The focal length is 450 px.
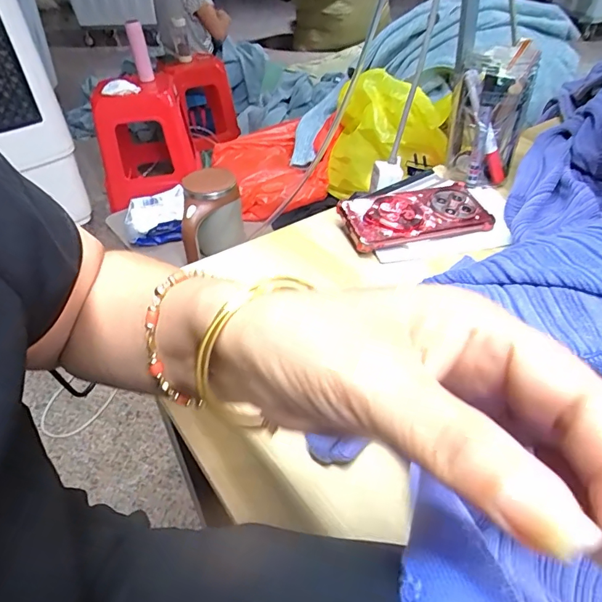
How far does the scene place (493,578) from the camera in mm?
123

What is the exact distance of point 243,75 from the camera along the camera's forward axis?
240.0 centimetres

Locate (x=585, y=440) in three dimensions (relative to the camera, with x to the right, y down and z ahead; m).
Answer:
(0.073, 0.036, 0.115)

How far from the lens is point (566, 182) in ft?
1.65

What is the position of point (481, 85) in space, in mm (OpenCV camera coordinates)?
(213, -254, 535)

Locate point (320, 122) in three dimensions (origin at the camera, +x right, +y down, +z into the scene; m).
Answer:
(0.041, -0.379, 0.963)

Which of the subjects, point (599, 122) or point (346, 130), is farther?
point (346, 130)

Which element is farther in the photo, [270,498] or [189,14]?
[189,14]

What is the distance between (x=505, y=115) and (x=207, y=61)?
6.005 feet

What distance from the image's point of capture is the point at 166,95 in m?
1.71

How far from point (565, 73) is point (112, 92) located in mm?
1447

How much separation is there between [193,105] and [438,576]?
255.1cm

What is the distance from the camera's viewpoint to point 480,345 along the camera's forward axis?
0.13 meters

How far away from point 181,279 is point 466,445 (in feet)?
0.53

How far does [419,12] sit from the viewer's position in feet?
2.96

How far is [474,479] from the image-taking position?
10.6 centimetres

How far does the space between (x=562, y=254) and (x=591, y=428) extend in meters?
0.18

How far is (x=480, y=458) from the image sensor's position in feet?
0.35

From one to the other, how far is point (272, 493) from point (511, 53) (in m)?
0.54

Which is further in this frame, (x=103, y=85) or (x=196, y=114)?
(x=196, y=114)

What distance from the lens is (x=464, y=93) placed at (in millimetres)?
544

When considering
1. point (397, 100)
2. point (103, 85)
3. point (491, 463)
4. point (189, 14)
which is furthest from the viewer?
point (189, 14)

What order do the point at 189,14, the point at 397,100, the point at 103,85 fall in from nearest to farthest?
the point at 397,100
the point at 103,85
the point at 189,14
